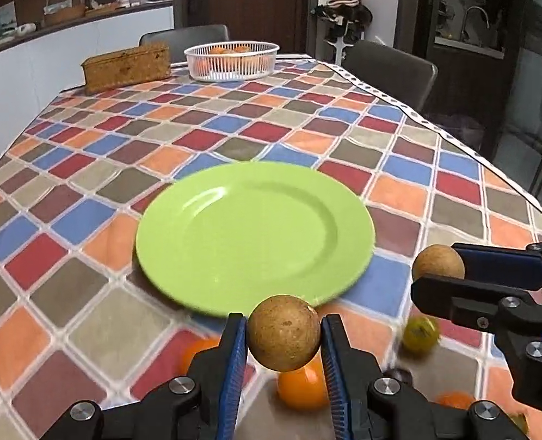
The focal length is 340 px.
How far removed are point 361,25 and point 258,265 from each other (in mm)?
2138

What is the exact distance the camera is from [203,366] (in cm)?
8.9

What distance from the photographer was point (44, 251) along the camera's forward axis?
0.300 metres

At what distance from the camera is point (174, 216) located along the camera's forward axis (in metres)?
0.322

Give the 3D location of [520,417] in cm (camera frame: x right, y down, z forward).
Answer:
(15.9, 12.4, 14.1)

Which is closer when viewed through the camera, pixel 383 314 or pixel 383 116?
pixel 383 314

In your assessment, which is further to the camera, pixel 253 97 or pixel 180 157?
pixel 253 97

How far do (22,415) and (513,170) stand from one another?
1.689 meters

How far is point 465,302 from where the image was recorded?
0.111 m

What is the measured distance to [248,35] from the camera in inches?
85.56

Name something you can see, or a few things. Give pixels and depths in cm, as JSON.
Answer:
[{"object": "round brown fruit", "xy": [283, 332], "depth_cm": 10.4}]

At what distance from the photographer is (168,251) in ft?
0.928

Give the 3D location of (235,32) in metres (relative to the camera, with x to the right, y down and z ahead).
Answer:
(-0.265, -1.353, 2.134)

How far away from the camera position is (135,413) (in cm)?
6.8

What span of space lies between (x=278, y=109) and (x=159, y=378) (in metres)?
0.526

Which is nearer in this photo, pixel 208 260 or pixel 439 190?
pixel 208 260

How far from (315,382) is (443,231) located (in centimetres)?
23.4

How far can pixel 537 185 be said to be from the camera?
3.549 ft
